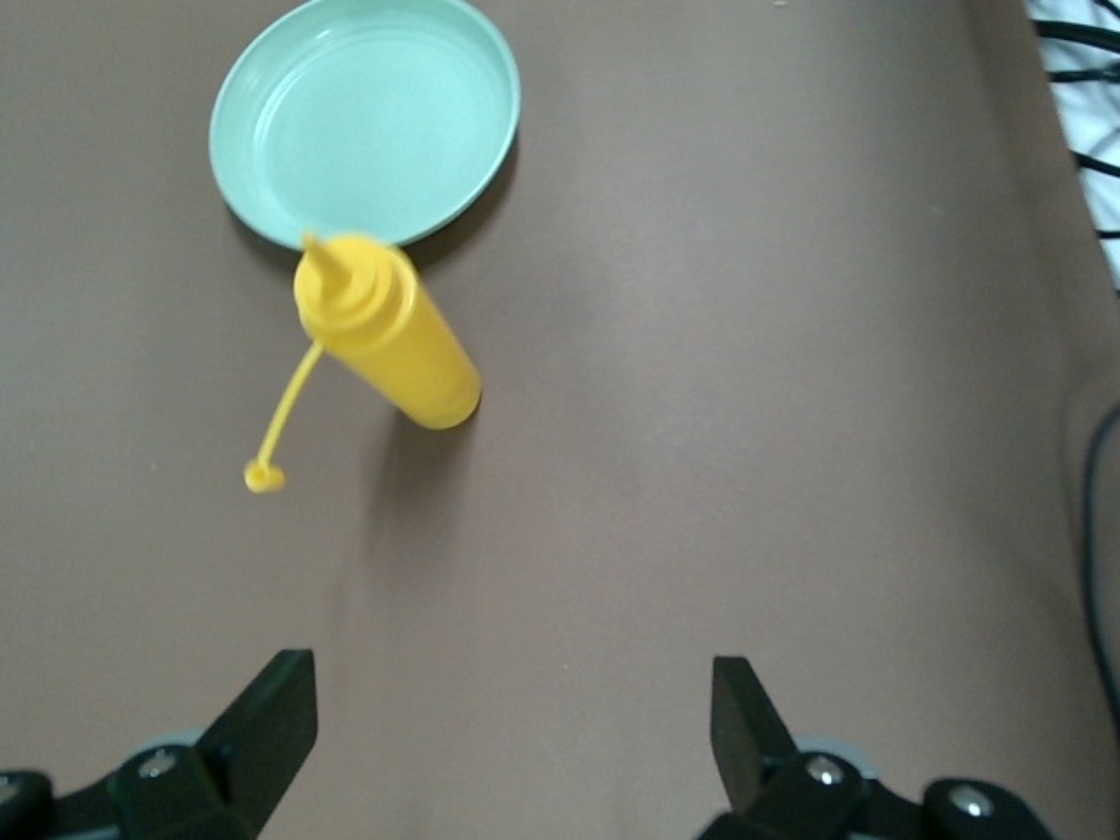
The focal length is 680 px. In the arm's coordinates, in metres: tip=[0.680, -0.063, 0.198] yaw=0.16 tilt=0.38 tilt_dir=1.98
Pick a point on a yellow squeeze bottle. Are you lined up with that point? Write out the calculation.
Yellow squeeze bottle: pixel (368, 314)
Where the gripper would land: (579, 629)
Error right in the picture: about -0.066 m
Error up in the picture: about 0.120 m
Picture right, in the arm's axes = (cos(yaw), sin(yaw)) = (cos(0.16), sin(0.16)) = (0.987, 0.159)
Picture up, in the arm's axes = (-sin(yaw), cos(yaw)) = (-0.159, 0.987)
Move = error right * picture right + error up * picture up = -0.066 * (0.987, 0.159) + 0.120 * (-0.159, 0.987) = (-0.084, 0.108) m
Goal = tip + move = (0.680, -0.063) + (-0.084, 0.108) = (0.596, 0.045) m
Length of the move = sqrt((-0.084)^2 + 0.108^2) = 0.137 m
Lined up (within 0.02 m)? 0.137 >= 0.02, so no
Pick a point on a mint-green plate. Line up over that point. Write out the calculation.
Mint-green plate: pixel (363, 118)
Where the gripper would land: (579, 629)
Error right in the picture: about -0.135 m
Error up in the picture: about 0.323 m
Picture right, in the arm's axes = (cos(yaw), sin(yaw)) = (cos(0.16), sin(0.16)) = (0.987, 0.159)
Picture up, in the arm's axes = (-sin(yaw), cos(yaw)) = (-0.159, 0.987)
Move = error right * picture right + error up * picture up = -0.135 * (0.987, 0.159) + 0.323 * (-0.159, 0.987) = (-0.185, 0.297) m
Goal = tip + move = (0.680, -0.063) + (-0.185, 0.297) = (0.495, 0.234) m
Length of the move = sqrt((-0.185)^2 + 0.297^2) = 0.350 m
Lined up to begin with (within 0.02 m)? 0.350 >= 0.02, so no
